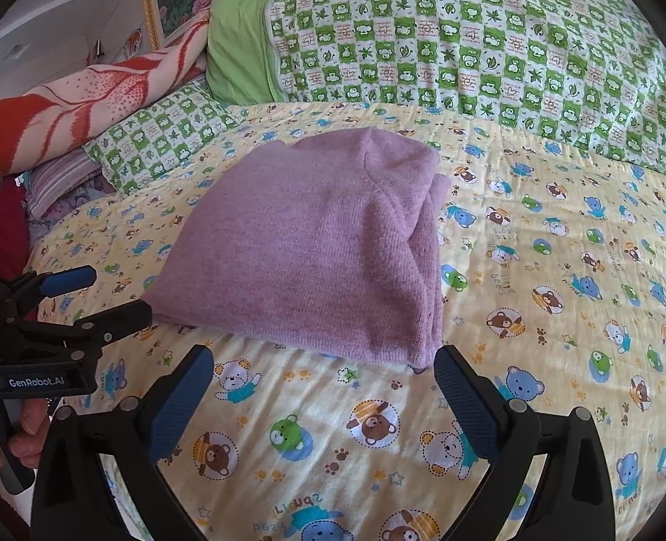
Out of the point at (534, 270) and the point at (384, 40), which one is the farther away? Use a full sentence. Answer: Ranking the point at (534, 270) and the point at (384, 40) by depth, the farther comes out as the point at (384, 40).
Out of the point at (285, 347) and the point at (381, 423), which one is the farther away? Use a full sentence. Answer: Ranking the point at (285, 347) and the point at (381, 423) by depth, the farther comes out as the point at (285, 347).
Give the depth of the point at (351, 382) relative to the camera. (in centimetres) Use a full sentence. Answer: The distance from the camera to the point at (351, 382) is 16.0 cm.
